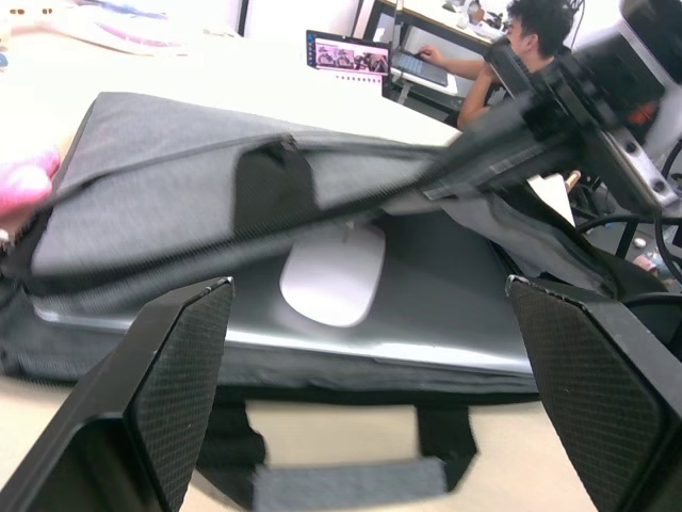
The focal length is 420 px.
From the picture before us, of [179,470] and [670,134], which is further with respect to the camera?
[670,134]

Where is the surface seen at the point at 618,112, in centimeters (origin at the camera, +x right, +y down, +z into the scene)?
(11.9, -6.1, 17.5)

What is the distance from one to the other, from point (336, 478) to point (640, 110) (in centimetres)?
20.8

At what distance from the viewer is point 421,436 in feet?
0.745

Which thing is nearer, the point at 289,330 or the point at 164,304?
the point at 164,304

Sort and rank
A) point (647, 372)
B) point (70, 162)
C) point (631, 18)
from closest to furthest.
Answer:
point (647, 372)
point (631, 18)
point (70, 162)

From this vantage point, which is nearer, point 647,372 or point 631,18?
point 647,372

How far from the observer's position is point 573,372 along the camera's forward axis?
7.5cm

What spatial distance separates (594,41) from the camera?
17.6 cm

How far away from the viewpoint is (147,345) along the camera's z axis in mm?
66

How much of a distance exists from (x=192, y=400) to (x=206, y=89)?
566mm

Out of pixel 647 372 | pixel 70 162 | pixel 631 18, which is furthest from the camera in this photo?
pixel 70 162

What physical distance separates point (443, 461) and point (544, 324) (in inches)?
6.16

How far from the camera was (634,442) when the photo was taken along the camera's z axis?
6.1cm

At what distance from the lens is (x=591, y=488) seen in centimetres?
7.0

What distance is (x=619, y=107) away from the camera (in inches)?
6.88

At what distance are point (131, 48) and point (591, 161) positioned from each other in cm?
61.0

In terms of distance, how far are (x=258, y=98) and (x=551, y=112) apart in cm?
47.3

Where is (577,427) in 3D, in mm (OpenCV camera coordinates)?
(43, 31, 74)

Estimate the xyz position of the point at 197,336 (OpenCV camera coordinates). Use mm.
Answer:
(-27, 15, 78)

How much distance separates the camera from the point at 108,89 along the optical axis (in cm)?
47.7

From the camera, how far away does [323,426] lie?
0.713 ft

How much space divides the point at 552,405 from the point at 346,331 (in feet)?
0.533
